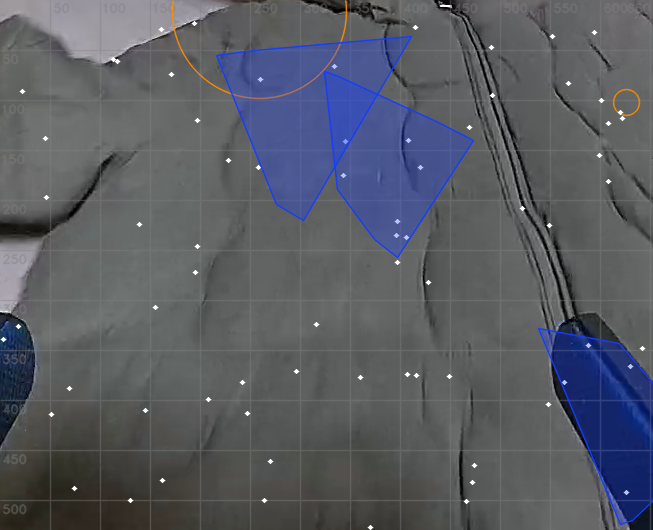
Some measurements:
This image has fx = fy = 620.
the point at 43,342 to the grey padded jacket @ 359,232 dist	0.15m.
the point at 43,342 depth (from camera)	0.26m.
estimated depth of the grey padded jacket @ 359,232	0.29m.
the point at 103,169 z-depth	0.33m.
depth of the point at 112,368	0.25m.
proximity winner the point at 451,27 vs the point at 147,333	The point at 147,333.
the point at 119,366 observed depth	0.25m.
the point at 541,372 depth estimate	0.23m.
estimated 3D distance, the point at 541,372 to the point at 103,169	0.25m.
